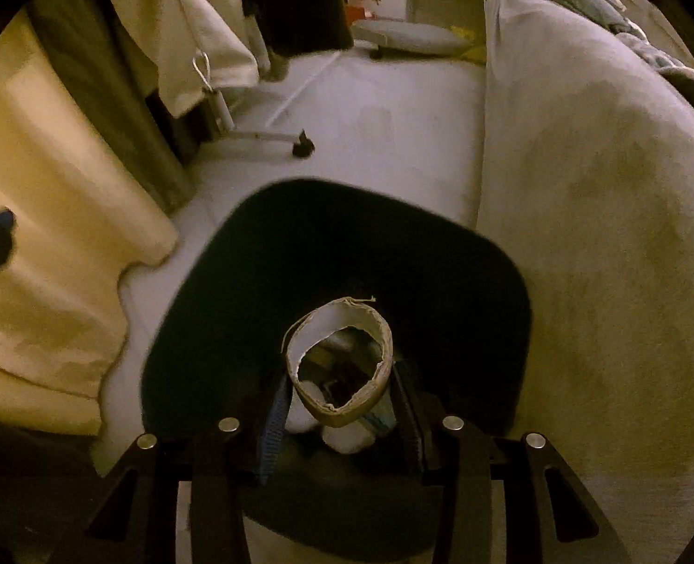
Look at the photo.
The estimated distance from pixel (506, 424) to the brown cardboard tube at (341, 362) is 27.8 centimeters.
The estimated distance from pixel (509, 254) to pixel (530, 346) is 10.9 centimeters.
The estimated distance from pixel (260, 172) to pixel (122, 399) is 58.0 centimeters.
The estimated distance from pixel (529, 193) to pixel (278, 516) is 31.6 centimeters.
